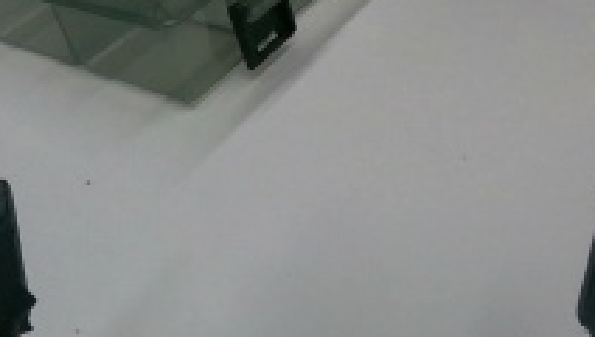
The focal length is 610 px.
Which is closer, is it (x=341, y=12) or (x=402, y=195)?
(x=402, y=195)

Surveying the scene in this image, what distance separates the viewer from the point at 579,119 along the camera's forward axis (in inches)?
7.50

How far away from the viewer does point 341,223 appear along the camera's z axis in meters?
0.17

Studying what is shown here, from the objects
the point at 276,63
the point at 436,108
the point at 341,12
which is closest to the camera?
the point at 436,108

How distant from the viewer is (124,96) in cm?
23.3

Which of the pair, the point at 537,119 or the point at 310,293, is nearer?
the point at 310,293

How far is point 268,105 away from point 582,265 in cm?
11.3

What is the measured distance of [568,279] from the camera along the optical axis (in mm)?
148

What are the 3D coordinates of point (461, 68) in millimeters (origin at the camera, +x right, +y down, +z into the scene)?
(56, -34, 218)

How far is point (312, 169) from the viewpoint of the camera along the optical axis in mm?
189

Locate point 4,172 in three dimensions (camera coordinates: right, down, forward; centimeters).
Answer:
(-10.3, 0.1, 20.8)

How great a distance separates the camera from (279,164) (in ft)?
0.63

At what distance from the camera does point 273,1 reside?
222mm

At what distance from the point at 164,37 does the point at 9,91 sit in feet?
0.29

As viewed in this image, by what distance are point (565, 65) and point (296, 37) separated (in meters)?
0.10

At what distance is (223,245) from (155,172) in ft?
0.14

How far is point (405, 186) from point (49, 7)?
152mm

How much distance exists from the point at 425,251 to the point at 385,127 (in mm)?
53

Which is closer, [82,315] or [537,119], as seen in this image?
[82,315]

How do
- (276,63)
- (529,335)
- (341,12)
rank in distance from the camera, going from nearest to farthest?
1. (529,335)
2. (276,63)
3. (341,12)

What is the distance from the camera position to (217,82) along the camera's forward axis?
0.23 metres

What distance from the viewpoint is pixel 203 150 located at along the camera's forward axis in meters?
0.20

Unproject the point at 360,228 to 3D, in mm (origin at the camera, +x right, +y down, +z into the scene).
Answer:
(17, 17, 168)
